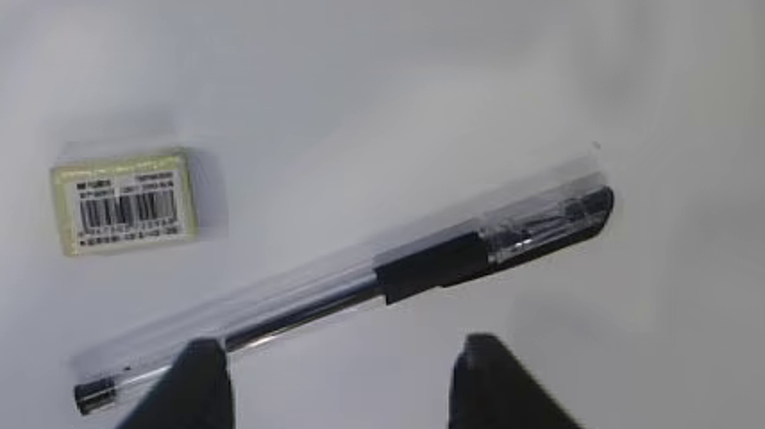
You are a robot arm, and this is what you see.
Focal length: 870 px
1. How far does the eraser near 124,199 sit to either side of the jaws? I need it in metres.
Close to 0.050 metres left.
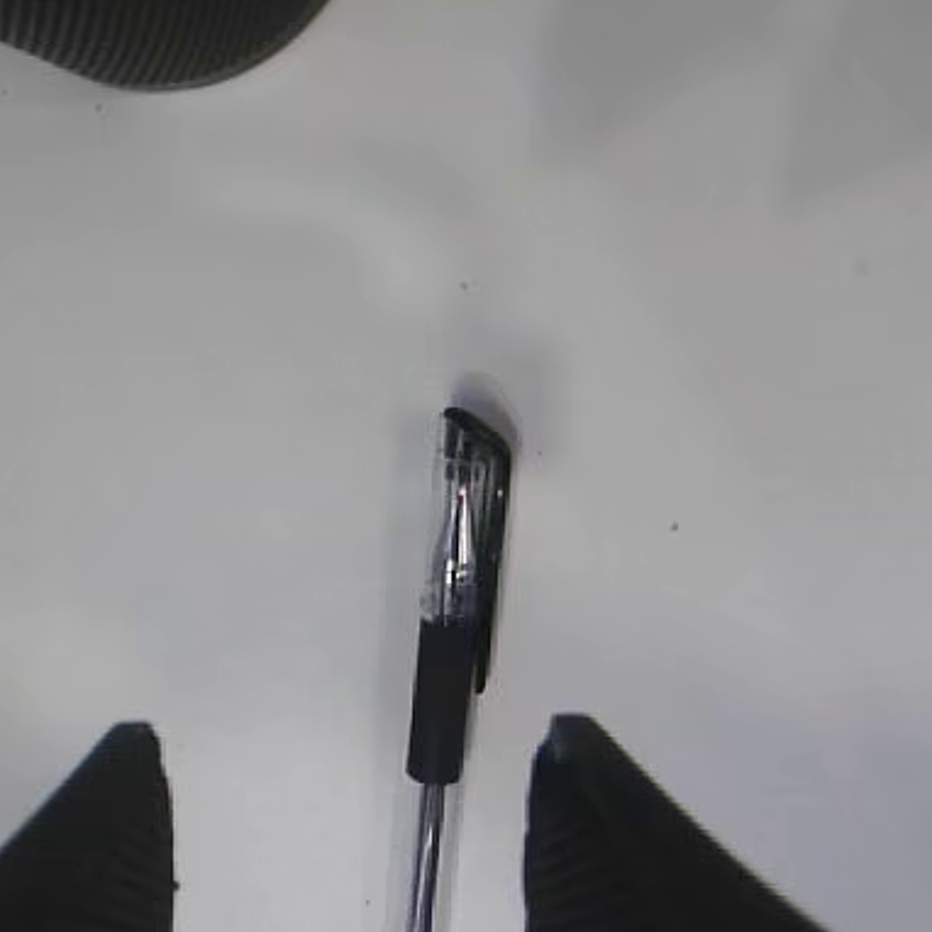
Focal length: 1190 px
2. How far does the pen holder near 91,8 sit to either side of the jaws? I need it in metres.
Close to 0.031 metres left.
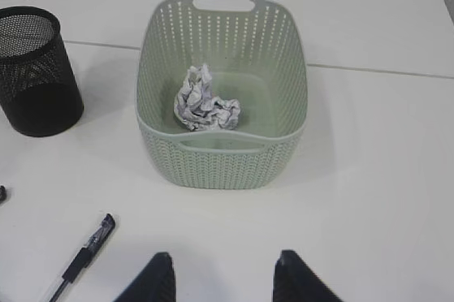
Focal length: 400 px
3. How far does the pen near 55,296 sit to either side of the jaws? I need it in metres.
Close to 0.134 metres left.
